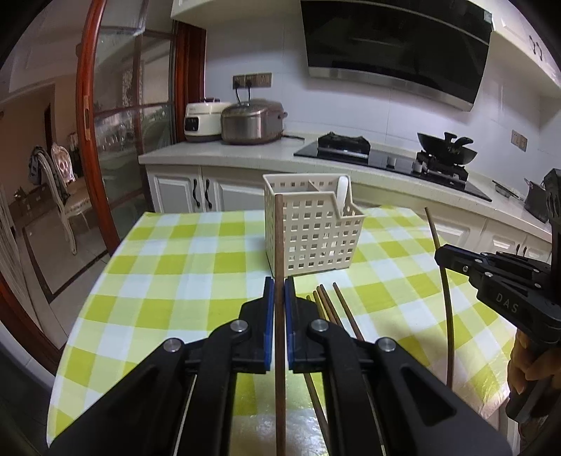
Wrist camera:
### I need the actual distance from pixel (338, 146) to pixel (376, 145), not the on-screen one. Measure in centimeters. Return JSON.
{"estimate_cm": 38.8}

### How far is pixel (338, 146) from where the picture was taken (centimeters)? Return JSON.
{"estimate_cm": 79.4}

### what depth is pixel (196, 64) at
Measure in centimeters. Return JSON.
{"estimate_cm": 104.3}

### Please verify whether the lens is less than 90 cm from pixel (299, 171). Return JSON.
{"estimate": true}

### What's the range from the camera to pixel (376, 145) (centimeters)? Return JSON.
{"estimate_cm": 102.3}

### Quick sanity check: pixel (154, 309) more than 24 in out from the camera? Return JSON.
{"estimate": false}

